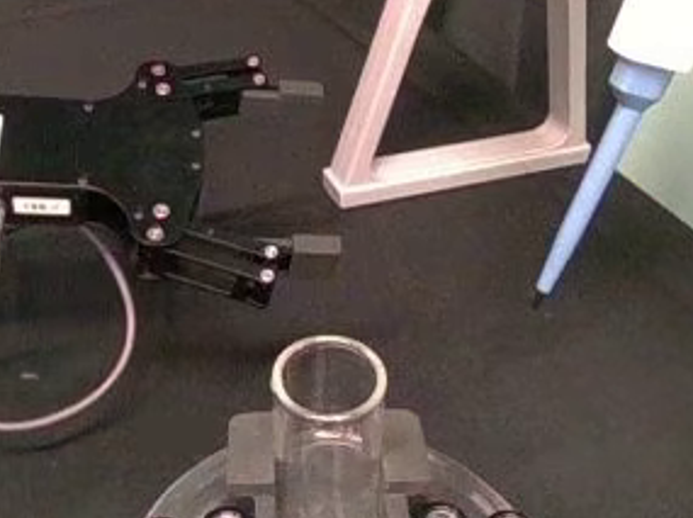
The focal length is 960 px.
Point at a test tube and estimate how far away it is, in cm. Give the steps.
Pixel: (341, 434)
Endpoints: (275, 486), (382, 486)
Span in the image = 382 - 275 = 107 px
Real span: about 1.6 cm
Depth = focal length * real span / span in the image = 960 * 1.6 / 107 = 14.4 cm
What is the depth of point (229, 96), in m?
0.400
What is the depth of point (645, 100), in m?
0.330
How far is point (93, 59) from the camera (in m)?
0.682
